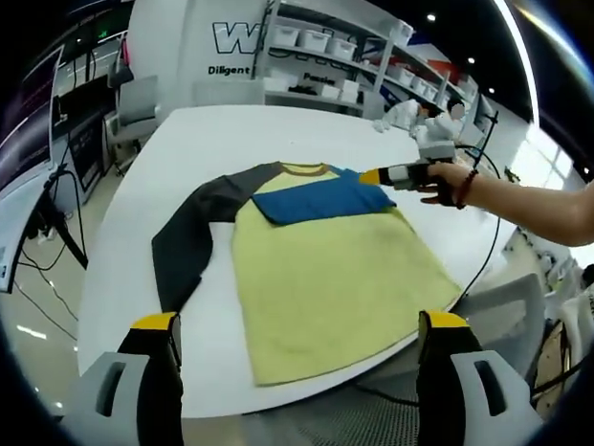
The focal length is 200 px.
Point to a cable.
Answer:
(492, 247)

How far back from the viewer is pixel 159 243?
250 mm

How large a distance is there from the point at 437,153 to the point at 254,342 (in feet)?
1.21

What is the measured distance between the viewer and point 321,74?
231.2 cm

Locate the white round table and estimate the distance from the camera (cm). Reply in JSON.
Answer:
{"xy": [135, 244], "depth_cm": 24.2}

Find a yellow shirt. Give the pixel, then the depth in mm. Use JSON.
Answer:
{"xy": [336, 273], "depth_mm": 279}

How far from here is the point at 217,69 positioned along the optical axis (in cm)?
180.1

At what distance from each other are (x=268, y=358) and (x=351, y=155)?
23.94 inches

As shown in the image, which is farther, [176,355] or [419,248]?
[419,248]

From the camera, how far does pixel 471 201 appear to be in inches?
8.83

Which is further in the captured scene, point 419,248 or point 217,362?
point 419,248

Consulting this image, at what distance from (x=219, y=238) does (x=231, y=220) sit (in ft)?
0.14

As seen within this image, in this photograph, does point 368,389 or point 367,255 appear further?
point 367,255

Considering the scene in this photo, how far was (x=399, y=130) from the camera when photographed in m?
1.28

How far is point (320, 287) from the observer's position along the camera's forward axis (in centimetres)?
25.7

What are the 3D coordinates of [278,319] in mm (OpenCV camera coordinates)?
(-22, 111, 217)

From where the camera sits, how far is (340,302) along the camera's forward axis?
24.4 centimetres

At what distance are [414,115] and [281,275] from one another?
81.25 inches

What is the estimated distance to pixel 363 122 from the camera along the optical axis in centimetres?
112.6

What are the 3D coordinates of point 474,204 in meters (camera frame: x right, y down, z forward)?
(0.272, -0.030, 0.221)

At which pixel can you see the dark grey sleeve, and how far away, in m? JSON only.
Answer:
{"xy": [187, 238], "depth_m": 0.266}
